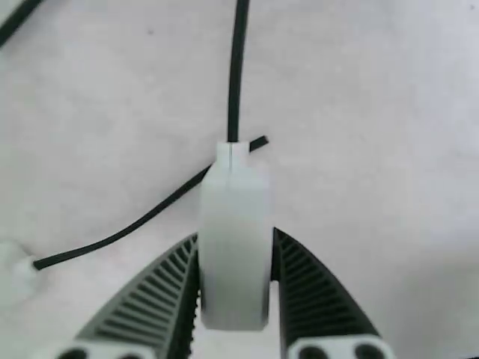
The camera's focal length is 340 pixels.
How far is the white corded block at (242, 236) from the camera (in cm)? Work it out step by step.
Real span ≈ 2.3 cm
Edges: (198, 236), (272, 236)
Span in pixels = 272 - 198 = 74 px
Distance from the camera = focal length × real span / span in pixels = 340 × 2.3 / 74 = 10.6 cm
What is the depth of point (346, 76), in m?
0.114
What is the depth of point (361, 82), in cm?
11.5
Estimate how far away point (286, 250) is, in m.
0.116
